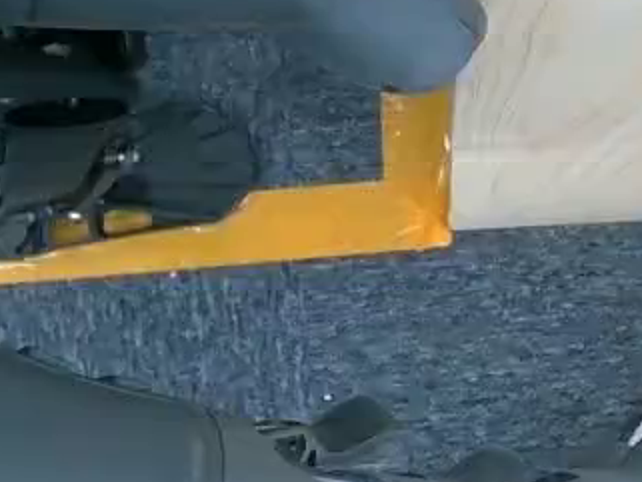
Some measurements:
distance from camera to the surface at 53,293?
72.4 centimeters
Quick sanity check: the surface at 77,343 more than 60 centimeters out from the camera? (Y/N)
Y
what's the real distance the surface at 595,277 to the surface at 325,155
23.2 centimeters
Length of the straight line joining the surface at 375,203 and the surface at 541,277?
14.2 centimeters
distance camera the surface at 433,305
67.5 centimeters
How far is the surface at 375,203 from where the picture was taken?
68.1 centimeters
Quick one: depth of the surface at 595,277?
65.3 centimeters
